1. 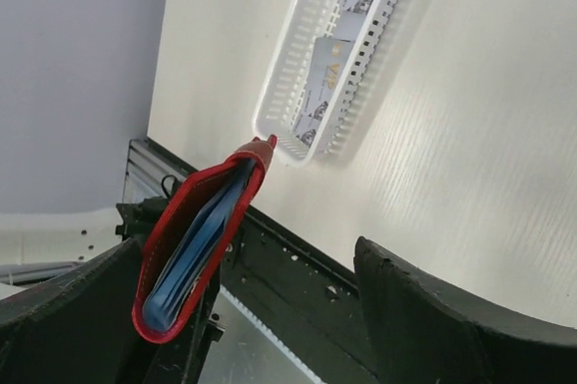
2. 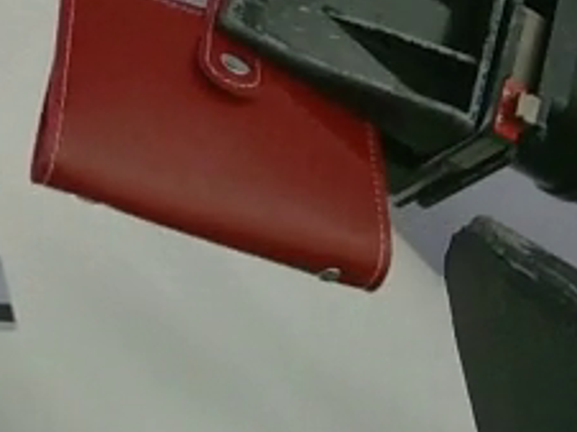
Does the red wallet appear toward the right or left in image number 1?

left

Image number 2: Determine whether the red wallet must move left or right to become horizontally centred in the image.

right

